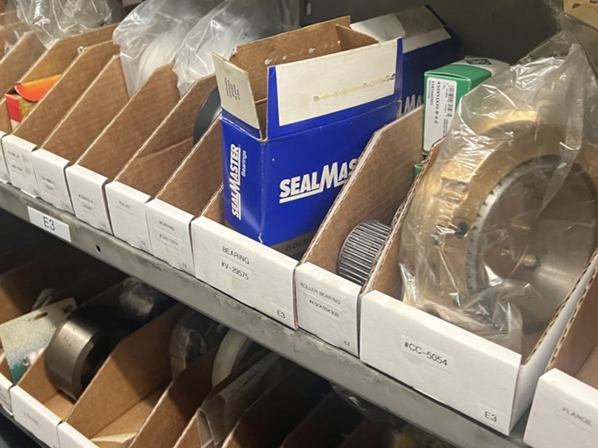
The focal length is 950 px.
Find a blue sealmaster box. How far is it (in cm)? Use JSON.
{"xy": [300, 124], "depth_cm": 70.3}
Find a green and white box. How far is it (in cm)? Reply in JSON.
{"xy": [451, 92], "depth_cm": 72.6}
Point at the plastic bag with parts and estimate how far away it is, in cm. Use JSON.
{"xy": [518, 196], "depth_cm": 65.6}
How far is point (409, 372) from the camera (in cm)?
65.1
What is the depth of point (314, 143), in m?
0.72
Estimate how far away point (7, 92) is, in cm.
98.8
